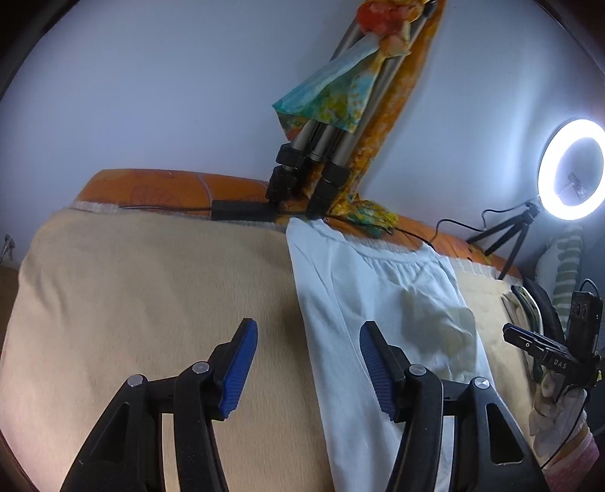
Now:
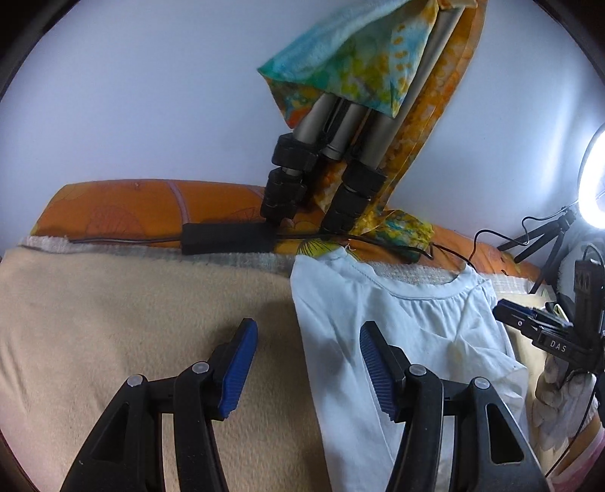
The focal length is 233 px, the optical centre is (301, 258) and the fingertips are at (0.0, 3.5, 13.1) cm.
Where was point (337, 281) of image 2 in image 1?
[316, 237]
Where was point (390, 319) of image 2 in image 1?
[354, 265]
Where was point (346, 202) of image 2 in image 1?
[324, 190]
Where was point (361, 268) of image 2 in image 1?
[334, 233]
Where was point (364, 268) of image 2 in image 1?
[336, 233]
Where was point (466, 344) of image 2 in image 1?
[415, 289]
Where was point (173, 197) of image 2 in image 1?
[200, 184]
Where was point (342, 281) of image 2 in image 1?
[320, 237]
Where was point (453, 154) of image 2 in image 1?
[410, 158]
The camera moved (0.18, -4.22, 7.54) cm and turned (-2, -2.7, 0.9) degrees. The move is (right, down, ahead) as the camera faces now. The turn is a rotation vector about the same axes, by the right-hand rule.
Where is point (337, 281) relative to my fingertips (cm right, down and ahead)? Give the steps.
Match in image 1: (316, 237)
Lens distortion: small
Without the rotation = (316, 237) rotated by (2, 2.7, -0.9) degrees = (327, 228)
Disparity in y = 228 - 281 = -53 px
Pixels from centre = 228 - 258 = -30 px
Depth = (focal length · move down - pixels from centre · move ahead) / disparity = (233 · (-4.22) - (-30) · 7.54) / (-53) = (-983.26 - (-226.2)) / (-53) = -757.06 / (-53) = 14.3 cm
Right of the camera = (x - centre x) · depth / focal length = (337 - 301) · 14.3 / 233 = 2.2 cm
Down from the camera = (y - centre y) · depth / focal length = (281 - 258) · 14.3 / 233 = 1.4 cm
From the fingertips = (right, down, depth) - fingertips = (2.2, 1.4, 14.3) - (0.0, 3.5, 13.1) = (2.2, -2.1, 1.2) cm
Between the fingers? no
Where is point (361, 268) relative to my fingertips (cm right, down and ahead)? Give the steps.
Match in image 1: (334, 233)
Lens distortion: small
Without the rotation = (334, 233) rotated by (2, 2.7, -0.9) degrees = (345, 224)
Disparity in y = 224 - 268 = -44 px
Pixels from centre = 224 - 258 = -34 px
Depth = (focal length · move down - pixels from centre · move ahead) / disparity = (233 · (-4.22) - (-34) · 7.54) / (-44) = (-983.26 - (-256.36)) / (-44) = -726.9 / (-44) = 16.5 cm
Right of the camera = (x - centre x) · depth / focal length = (361 - 301) · 16.5 / 233 = 4.2 cm
Down from the camera = (y - centre y) · depth / focal length = (268 - 258) · 16.5 / 233 = 0.7 cm
From the fingertips = (right, down, depth) - fingertips = (4.2, 0.7, 16.5) - (0.0, 3.5, 13.1) = (4.2, -2.8, 3.4) cm
Between the fingers? no
